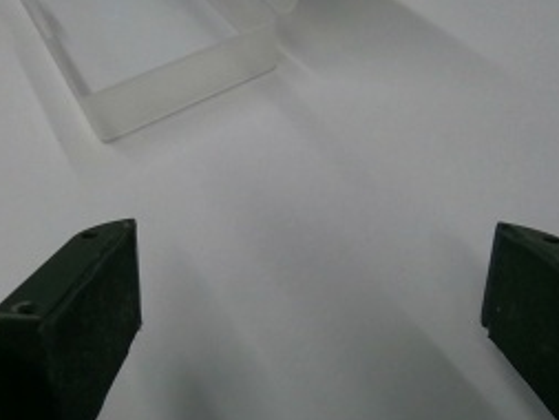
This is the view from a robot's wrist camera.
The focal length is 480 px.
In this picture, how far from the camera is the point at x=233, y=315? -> 12.0 centimeters
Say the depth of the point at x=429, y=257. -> 12.7 centimeters
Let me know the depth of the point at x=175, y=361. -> 11.3 centimeters
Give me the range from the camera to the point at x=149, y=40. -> 18.7 centimeters
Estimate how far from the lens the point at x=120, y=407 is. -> 10.7 centimeters
